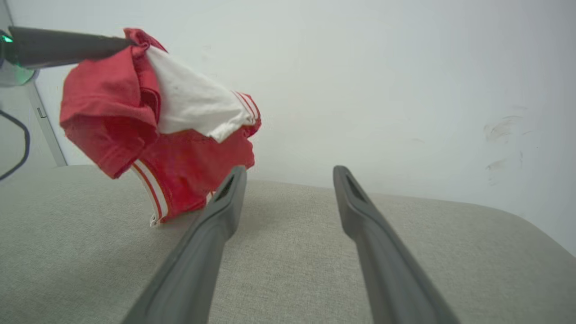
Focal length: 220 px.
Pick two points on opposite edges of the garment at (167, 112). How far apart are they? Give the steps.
Actual size ~ 11.9 cm
Edges: (104, 172), (205, 77)
Apparent size = sqrt((205 - 104)**2 + (172 - 77)**2) = 139 px
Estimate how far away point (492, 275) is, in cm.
25.4
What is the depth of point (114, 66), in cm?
16.3
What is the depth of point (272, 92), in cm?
56.8
